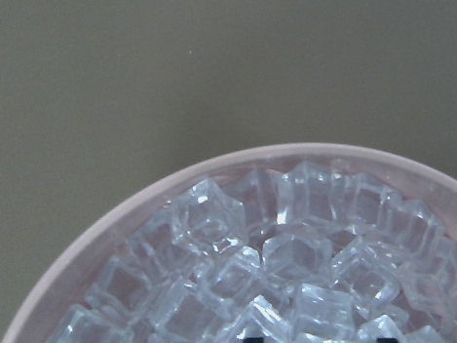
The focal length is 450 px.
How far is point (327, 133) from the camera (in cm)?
24.0
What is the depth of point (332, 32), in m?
0.238
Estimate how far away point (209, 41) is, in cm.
23.1
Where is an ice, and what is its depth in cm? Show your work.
Location: (323, 311)
Opposite edges: (294, 307), (352, 317)
Apparent size = √((352 − 294)² + (317 − 307)²) = 59 px
Actual size ≈ 2.3 cm
Distance = focal length × actual size / apparent size = 450 × 2.3 / 59 = 17.5 cm
